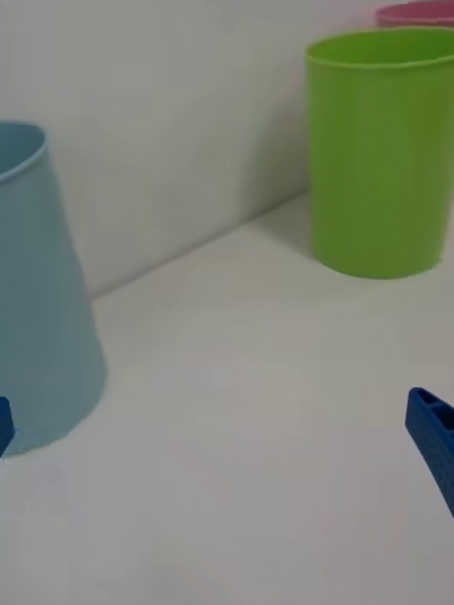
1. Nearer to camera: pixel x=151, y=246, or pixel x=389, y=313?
pixel x=389, y=313
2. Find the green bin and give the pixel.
x=385, y=150
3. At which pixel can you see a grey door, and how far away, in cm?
grey door not visible
